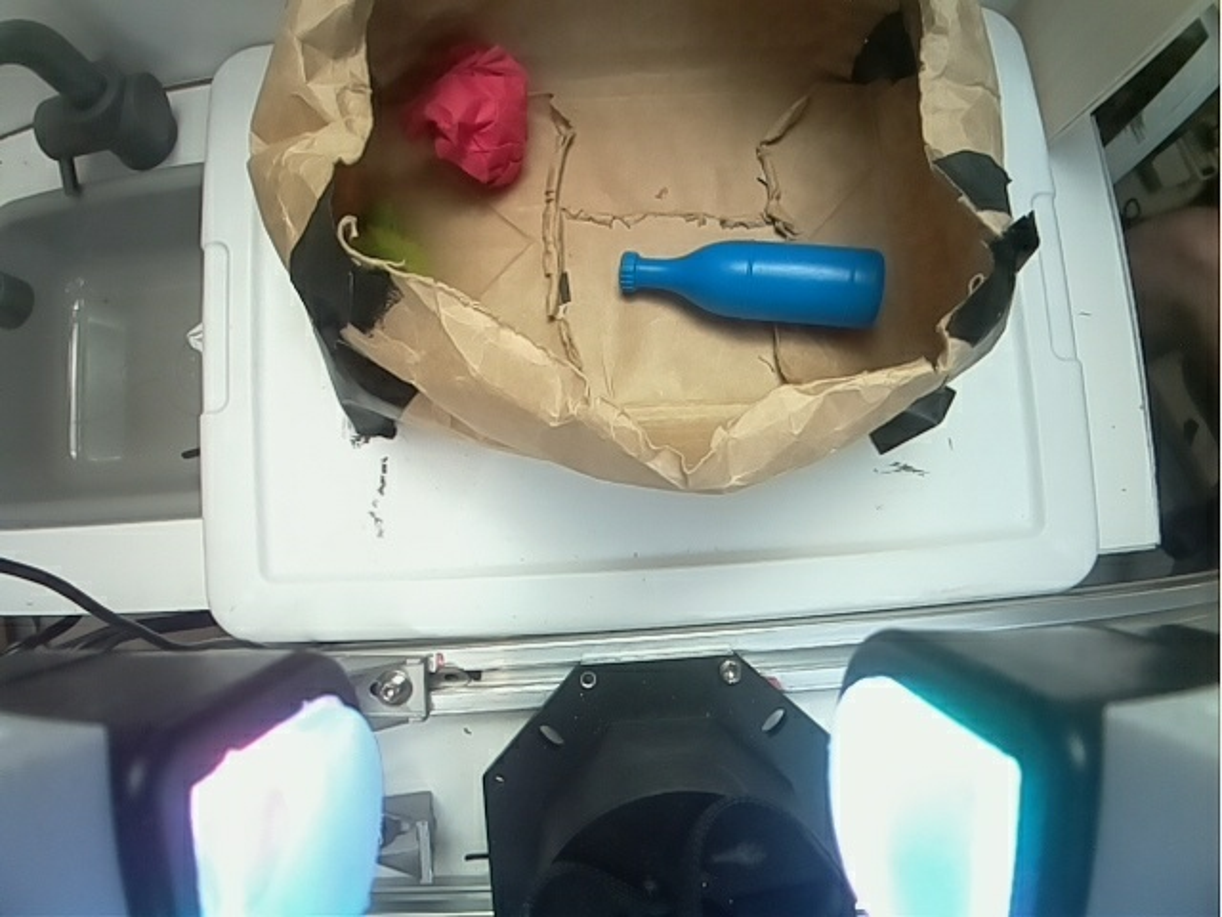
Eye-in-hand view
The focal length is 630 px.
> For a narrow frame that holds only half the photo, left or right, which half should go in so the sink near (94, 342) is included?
left
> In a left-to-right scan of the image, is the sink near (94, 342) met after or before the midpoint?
before
